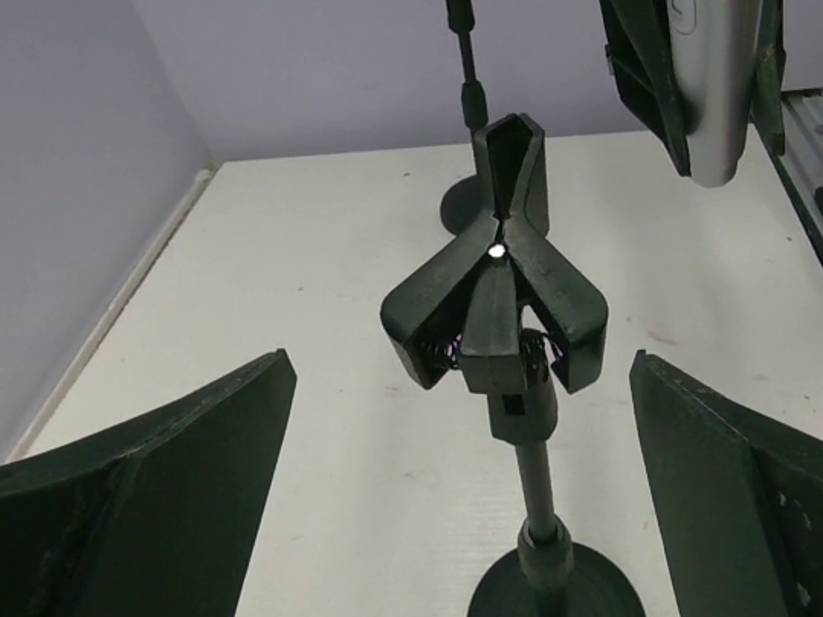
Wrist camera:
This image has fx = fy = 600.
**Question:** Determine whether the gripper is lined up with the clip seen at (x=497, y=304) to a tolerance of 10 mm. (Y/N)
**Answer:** N

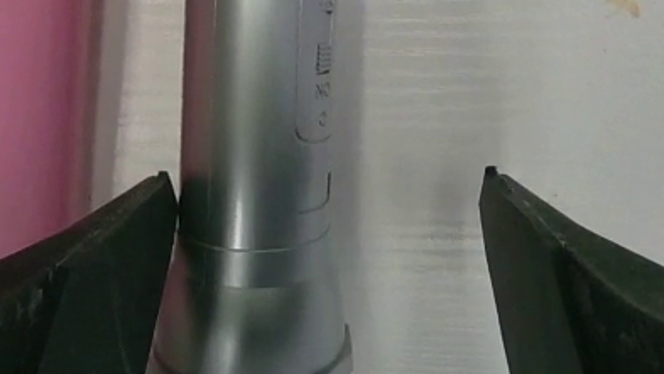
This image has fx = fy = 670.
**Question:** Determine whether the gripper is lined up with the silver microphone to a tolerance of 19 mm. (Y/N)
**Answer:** N

